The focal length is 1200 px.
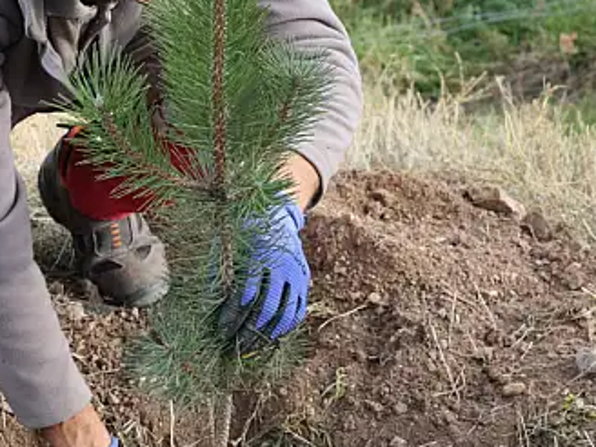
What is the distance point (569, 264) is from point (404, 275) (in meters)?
0.41

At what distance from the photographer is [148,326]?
2.91 metres

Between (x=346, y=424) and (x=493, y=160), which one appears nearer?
(x=346, y=424)

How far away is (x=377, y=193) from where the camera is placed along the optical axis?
124 inches

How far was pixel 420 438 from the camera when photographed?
8.31ft

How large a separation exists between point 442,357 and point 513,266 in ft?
1.26

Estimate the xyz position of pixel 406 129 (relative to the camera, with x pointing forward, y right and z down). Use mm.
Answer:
(3682, 326, -284)

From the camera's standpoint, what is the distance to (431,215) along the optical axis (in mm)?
3098

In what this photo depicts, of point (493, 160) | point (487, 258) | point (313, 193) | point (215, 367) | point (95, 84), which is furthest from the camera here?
point (493, 160)

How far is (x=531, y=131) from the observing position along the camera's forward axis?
359cm

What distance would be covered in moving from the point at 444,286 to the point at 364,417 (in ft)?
1.20

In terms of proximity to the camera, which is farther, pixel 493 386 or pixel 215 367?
pixel 493 386

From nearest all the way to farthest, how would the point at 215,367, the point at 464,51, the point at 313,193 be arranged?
1. the point at 215,367
2. the point at 313,193
3. the point at 464,51

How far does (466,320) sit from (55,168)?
42.0 inches

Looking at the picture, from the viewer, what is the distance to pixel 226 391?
6.94 ft

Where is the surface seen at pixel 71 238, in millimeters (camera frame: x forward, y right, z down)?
(3152, -599, 42)

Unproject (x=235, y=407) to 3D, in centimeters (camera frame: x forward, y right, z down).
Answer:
(273, -14, 42)

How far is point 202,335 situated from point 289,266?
0.34m

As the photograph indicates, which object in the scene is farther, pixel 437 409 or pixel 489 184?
pixel 489 184

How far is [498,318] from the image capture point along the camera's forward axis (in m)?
2.74

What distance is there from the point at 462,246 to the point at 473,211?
0.60 feet

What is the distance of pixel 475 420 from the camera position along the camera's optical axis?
8.30 feet

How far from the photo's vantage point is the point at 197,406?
2.13 metres
